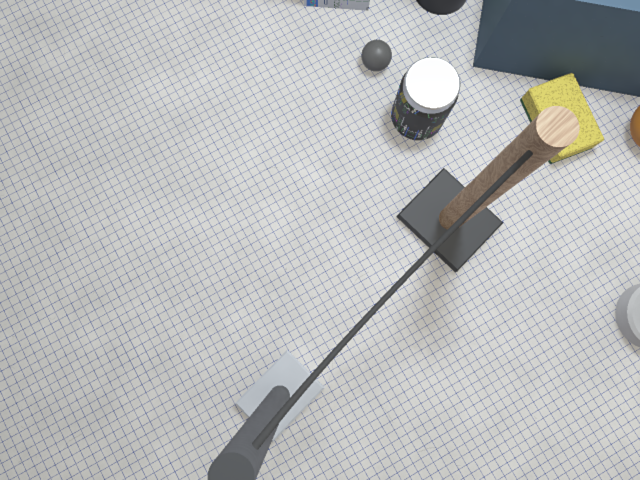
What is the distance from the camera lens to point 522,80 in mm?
747

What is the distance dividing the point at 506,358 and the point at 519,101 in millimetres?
332

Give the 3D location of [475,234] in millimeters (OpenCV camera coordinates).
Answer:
(191, -7, 698)

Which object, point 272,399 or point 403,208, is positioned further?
point 403,208

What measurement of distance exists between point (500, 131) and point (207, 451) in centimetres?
54.0

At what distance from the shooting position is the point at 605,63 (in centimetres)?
68.3

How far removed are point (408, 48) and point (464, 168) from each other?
178 mm

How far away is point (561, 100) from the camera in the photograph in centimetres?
70.7

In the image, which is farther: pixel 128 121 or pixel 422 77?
pixel 128 121

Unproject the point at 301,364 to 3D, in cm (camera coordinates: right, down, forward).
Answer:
(-2.2, 14.8, 67.3)

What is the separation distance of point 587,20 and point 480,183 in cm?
24.6

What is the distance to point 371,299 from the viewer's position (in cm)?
69.9

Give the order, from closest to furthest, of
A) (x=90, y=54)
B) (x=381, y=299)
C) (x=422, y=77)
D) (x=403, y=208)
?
(x=381, y=299) → (x=422, y=77) → (x=403, y=208) → (x=90, y=54)

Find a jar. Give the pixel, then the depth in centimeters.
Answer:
[425,98], 63.4 centimeters

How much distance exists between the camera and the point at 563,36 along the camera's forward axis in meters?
0.646

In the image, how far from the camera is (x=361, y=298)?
0.699m

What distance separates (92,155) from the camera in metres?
0.727

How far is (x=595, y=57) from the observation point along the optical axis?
0.675 meters
